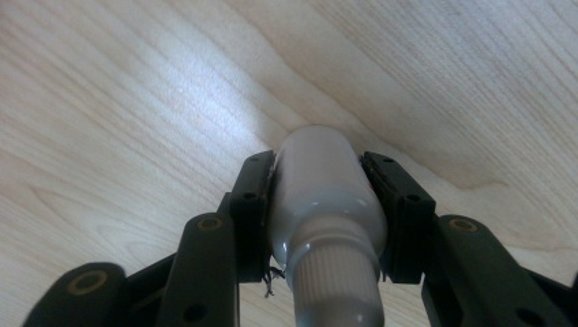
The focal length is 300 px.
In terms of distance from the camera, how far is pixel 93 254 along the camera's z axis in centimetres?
14.3

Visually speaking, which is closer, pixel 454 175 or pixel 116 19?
pixel 116 19

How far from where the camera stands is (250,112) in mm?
113

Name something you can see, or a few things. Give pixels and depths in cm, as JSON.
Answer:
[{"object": "bench", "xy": [137, 102], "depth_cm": 11.2}, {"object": "small pale bottle", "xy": [326, 205], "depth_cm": 7.2}]

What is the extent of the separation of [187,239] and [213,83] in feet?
0.21

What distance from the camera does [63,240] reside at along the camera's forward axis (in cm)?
14.1

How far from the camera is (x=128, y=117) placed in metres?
0.12

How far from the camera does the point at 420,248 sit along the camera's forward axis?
0.08m

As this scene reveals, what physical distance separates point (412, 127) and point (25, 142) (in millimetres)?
156

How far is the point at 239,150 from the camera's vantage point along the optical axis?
0.391ft

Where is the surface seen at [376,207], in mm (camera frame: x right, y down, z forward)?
(23, 11, 76)

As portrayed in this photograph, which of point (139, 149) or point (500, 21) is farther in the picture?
point (139, 149)

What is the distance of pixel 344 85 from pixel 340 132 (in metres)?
0.02

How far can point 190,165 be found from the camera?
4.83 inches

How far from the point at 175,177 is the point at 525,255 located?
16.3 cm

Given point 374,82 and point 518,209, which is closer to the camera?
point 374,82

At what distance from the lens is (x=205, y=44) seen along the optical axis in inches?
4.06

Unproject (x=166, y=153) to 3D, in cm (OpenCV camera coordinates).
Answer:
(-5.0, -0.4, 12.1)
